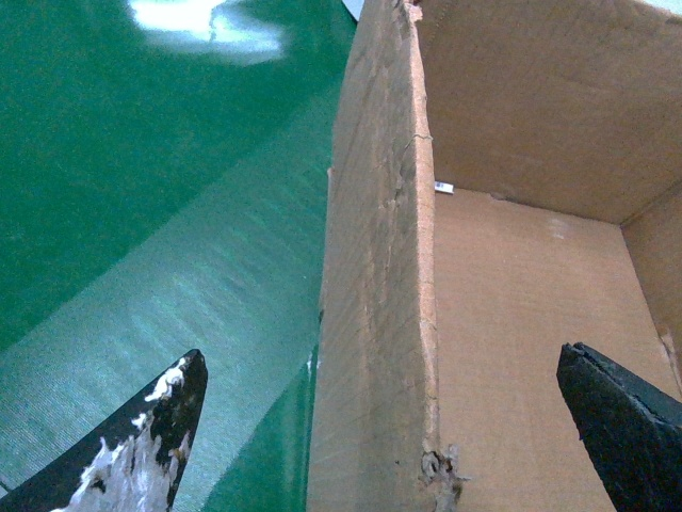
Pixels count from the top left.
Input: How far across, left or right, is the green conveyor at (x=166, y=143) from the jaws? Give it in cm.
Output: left: 16.6
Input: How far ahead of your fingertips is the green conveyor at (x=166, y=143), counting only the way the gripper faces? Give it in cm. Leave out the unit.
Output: 29.8
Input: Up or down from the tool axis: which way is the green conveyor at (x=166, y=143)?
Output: down
